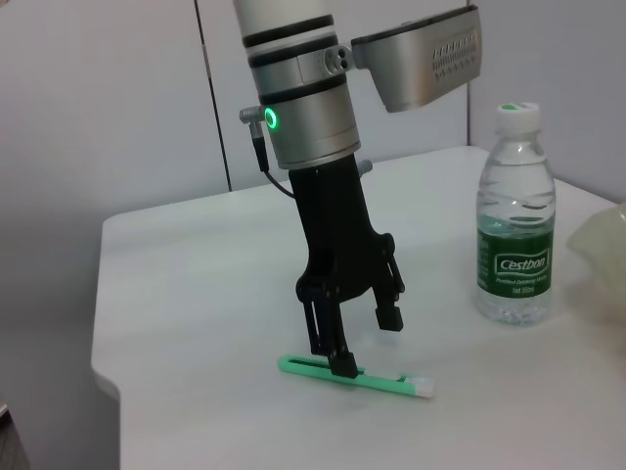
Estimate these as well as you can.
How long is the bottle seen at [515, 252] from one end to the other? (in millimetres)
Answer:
178 millimetres.
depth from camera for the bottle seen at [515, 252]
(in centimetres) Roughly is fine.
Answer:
46 centimetres, roughly.
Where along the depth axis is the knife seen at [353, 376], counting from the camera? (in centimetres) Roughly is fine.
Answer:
The depth is 42 centimetres.
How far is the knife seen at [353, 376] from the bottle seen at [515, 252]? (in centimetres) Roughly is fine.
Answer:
Somewhere around 16 centimetres.
